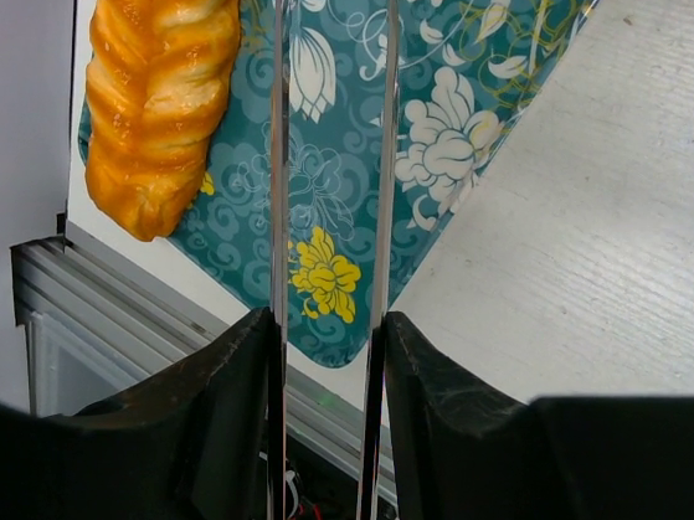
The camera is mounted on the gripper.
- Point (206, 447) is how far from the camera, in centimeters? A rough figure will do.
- Roughly 8 cm.
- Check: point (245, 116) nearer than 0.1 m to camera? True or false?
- False
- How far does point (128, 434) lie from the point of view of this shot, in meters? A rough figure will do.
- About 0.05 m.
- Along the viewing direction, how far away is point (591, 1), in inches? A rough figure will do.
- Close to 8 in.
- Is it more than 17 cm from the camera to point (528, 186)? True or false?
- True
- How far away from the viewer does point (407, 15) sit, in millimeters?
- 243 mm or so.
